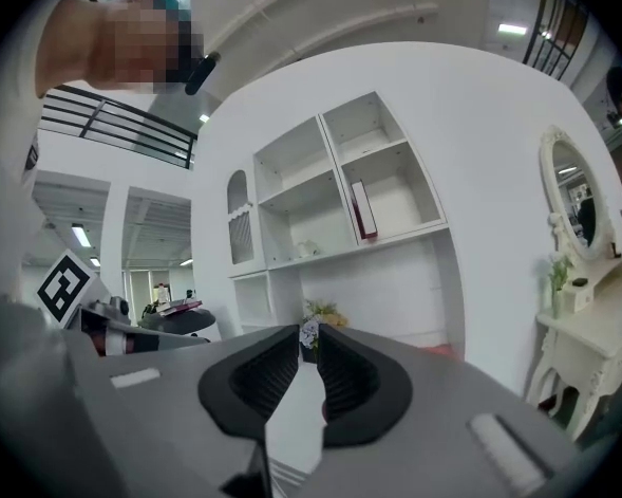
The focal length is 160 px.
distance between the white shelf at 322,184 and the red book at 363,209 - 0.30 metres
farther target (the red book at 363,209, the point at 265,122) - The point at 265,122
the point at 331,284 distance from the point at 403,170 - 0.66 metres
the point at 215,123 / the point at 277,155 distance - 1.65 metres
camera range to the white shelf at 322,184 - 0.67 metres
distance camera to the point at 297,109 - 0.92 metres
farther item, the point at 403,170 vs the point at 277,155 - The point at 277,155
